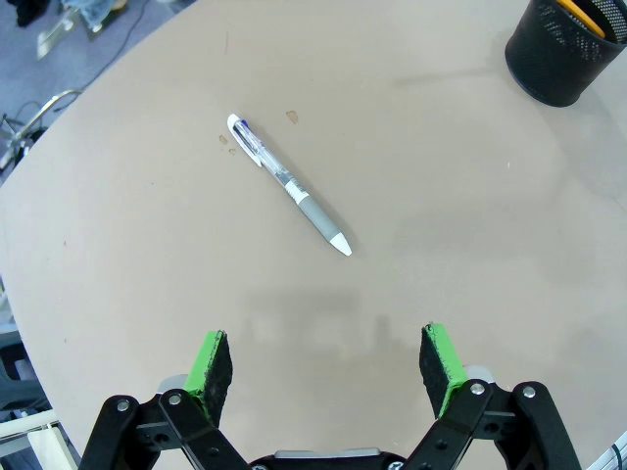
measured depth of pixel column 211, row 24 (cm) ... 28.7
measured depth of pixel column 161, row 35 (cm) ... 29.4
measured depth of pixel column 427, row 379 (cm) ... 12.6
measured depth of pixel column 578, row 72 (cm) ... 18.3
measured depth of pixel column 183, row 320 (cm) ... 25.3
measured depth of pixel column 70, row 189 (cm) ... 28.7
